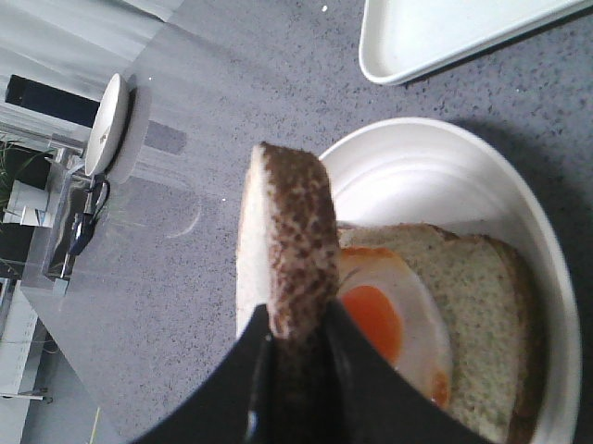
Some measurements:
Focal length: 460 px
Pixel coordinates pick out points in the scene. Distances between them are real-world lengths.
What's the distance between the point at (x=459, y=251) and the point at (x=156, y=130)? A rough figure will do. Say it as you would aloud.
Sixty centimetres.
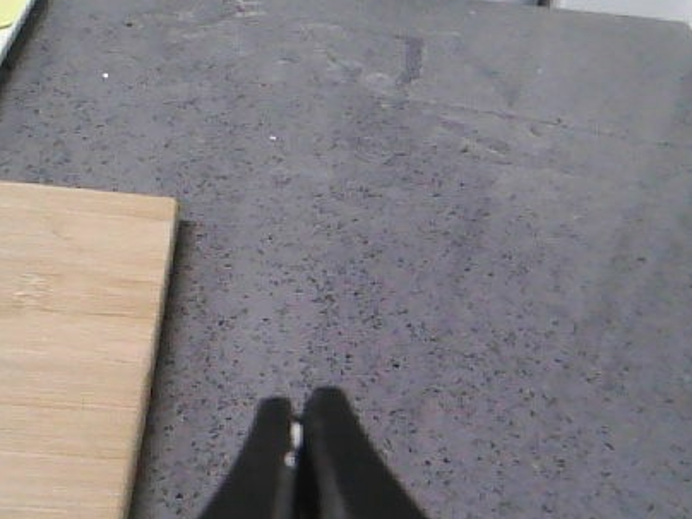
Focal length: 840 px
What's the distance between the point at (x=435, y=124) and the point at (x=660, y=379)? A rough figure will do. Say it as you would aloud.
Twenty-two centimetres.
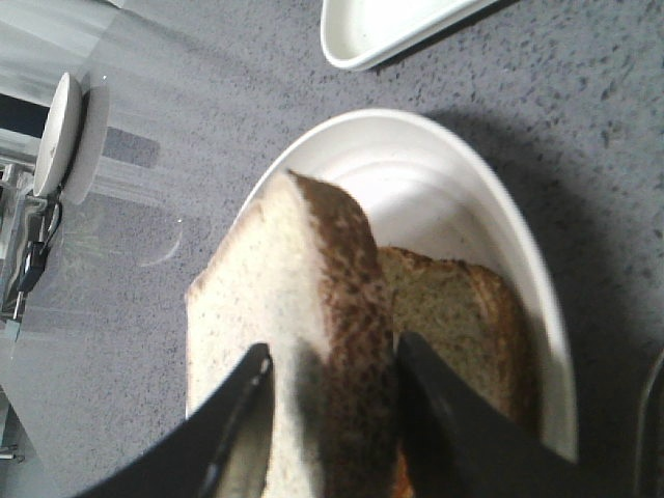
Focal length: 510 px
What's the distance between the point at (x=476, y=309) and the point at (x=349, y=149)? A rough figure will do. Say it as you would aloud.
Nine centimetres.
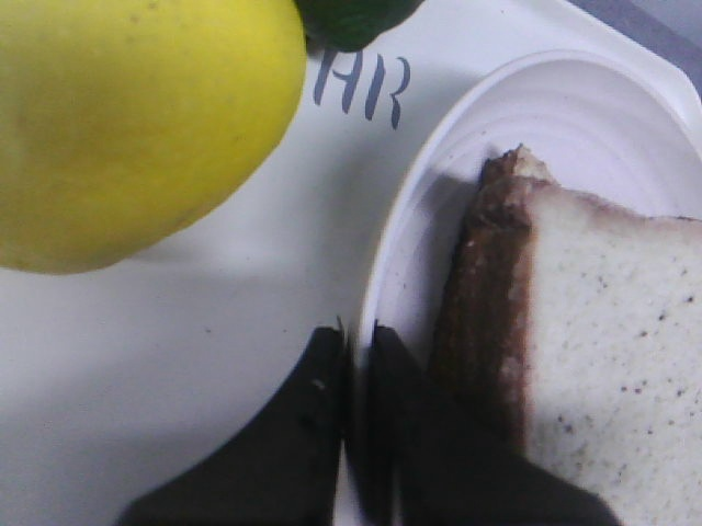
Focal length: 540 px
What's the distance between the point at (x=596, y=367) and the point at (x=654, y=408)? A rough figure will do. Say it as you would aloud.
Two centimetres.
